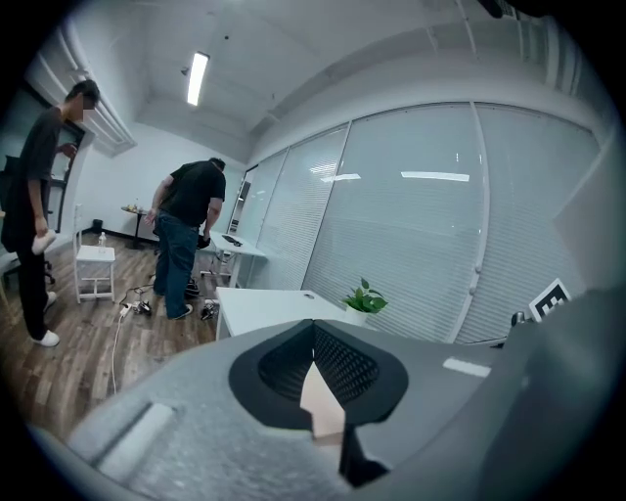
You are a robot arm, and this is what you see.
> How far back from the lens is the point at [281, 259]? (in m)
Roughly 1.56 m
> How far back from the lens is the point at [276, 152]? (in m)
Roughly 2.29 m
> How far back from the lens is the point at [448, 264]? (in m)
Roughly 0.59 m
> How far back from the lens is the point at [261, 122]? (in m)
Roughly 2.94 m
> How far back from the lens is the point at [190, 158]? (in m)
Roughly 2.52 m
> How far back from the lens is the point at [351, 259]? (in m)
Roughly 1.00 m
> If I'm looking through this camera, how far away is the point at [210, 141]? (in m)
Roughly 2.72 m
